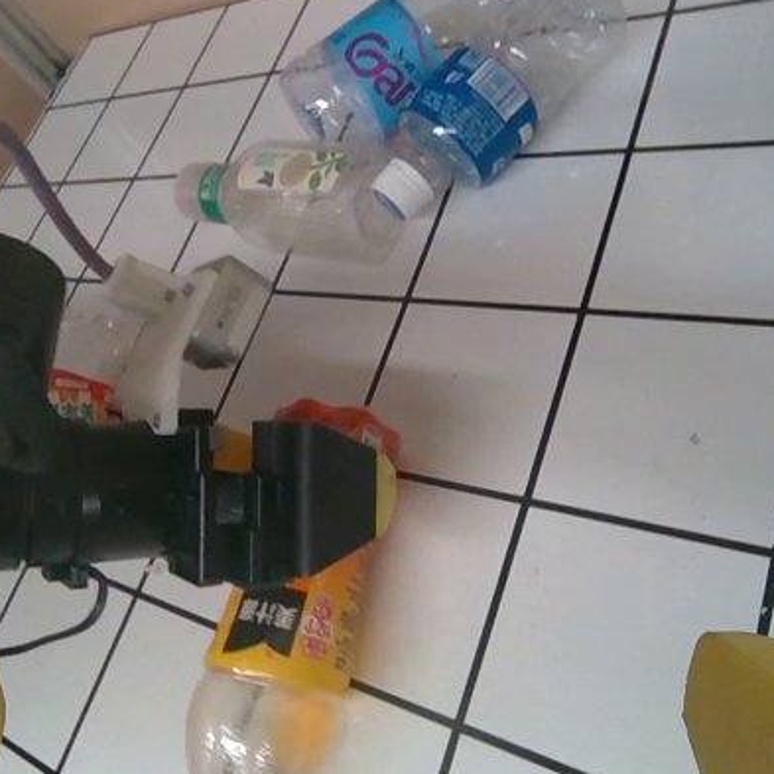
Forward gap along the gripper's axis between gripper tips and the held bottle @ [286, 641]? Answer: Along where the gripper points, the separation between its tips and the held bottle @ [286, 641] is 17 centimetres.
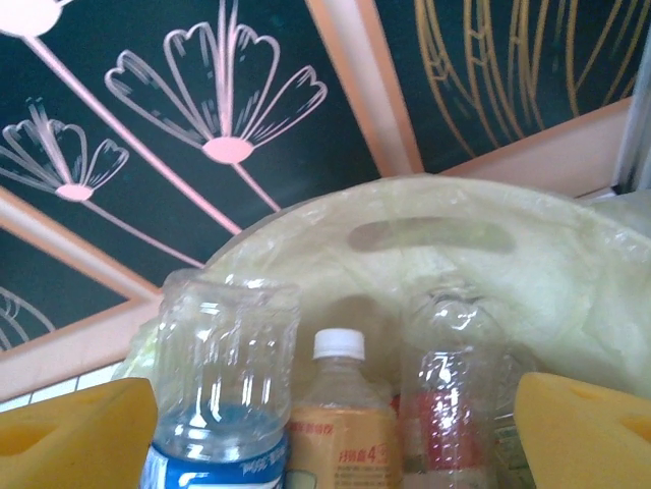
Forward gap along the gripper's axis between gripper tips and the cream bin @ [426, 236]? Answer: Along where the gripper points, the separation between its tips and the cream bin @ [426, 236] is 13 centimetres.
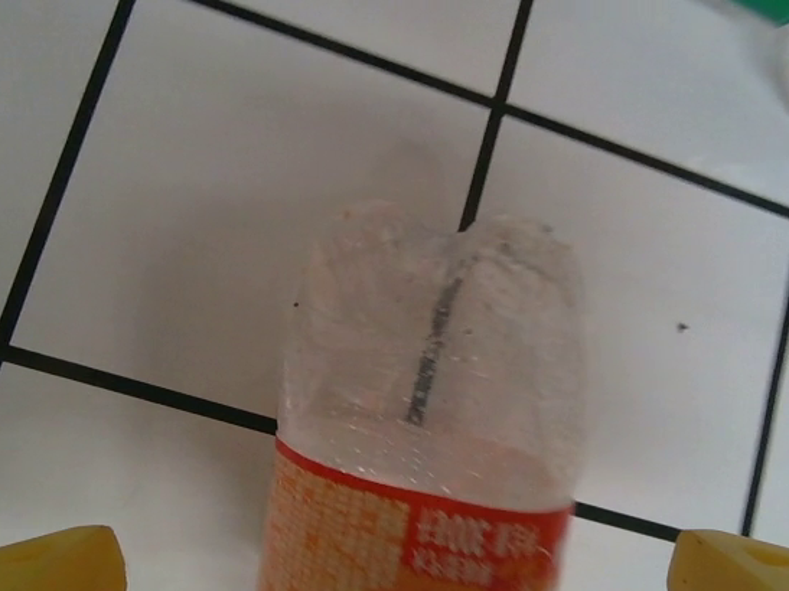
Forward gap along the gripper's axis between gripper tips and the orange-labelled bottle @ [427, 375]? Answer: Along where the gripper points, the separation between its tips and the orange-labelled bottle @ [427, 375] is 2 centimetres.
